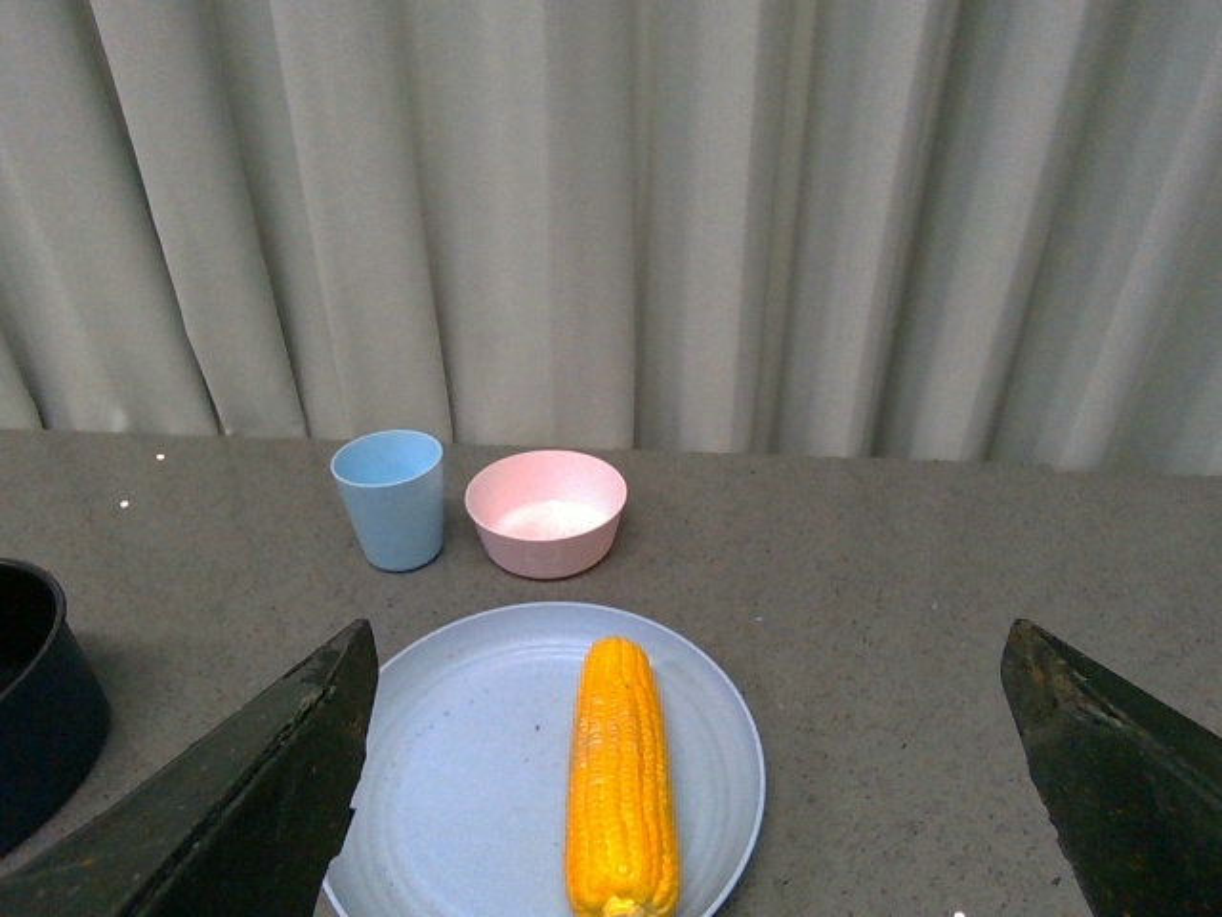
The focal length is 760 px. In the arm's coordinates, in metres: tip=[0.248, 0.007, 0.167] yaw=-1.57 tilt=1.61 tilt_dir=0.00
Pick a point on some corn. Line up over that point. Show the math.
Corn: pixel (621, 841)
Where the gripper would land: below the picture
Error right in the picture ≈ -0.010 m
Error up in the picture ≈ 0.132 m
Picture right, in the arm's axes = (cos(yaw), sin(yaw)) = (cos(-1.57), sin(-1.57)) = (0.001, -1.000)
Picture up, in the arm's axes = (-sin(yaw), cos(yaw)) = (1.000, 0.001)
Move = error right · picture right + error up · picture up = -0.010 · (0.001, -1.000) + 0.132 · (1.000, 0.001) = (0.132, 0.010) m
New position = tip + move = (0.248, 0.007) + (0.132, 0.010) = (0.380, 0.017) m
Distance to move = √(0.132² + 0.010²) = 0.132 m
Lined up to begin with (within 0.02 m)? 0.132 ≥ 0.02, so no
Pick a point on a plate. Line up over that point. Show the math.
Plate: pixel (455, 835)
Where the gripper would land: below the picture
Error right in the picture ≈ -0.093 m
Error up in the picture ≈ 0.166 m
Picture right, in the arm's axes = (cos(yaw), sin(yaw)) = (cos(-1.57), sin(-1.57)) = (0.001, -1.000)
Picture up, in the arm's axes = (-sin(yaw), cos(yaw)) = (1.000, 0.001)
Move = error right · picture right + error up · picture up = -0.093 · (0.001, -1.000) + 0.166 · (1.000, 0.001) = (0.166, 0.093) m
New position = tip + move = (0.248, 0.007) + (0.166, 0.093) = (0.414, 0.100) m
Distance to move = √(0.166² + 0.093²) = 0.190 m
Lined up to begin with (within 0.02 m)? 0.190 ≥ 0.02, so no
